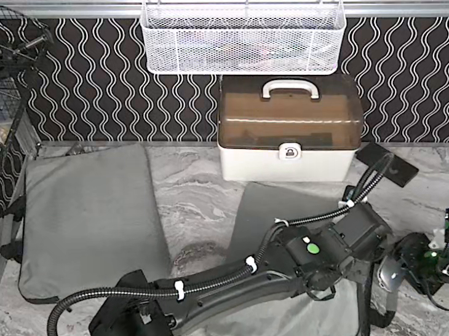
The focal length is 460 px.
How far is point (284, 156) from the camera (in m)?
1.03
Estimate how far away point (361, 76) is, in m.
1.12
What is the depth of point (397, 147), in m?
1.24
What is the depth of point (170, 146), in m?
1.25
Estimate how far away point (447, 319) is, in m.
0.93
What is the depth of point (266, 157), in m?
1.04
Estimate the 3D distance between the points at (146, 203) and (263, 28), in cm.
58.5
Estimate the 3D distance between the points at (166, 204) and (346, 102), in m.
0.50
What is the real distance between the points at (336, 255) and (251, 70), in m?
0.47
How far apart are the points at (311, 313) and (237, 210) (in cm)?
32.8
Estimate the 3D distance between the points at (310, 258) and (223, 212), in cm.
52.3
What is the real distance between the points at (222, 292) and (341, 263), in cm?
20.1
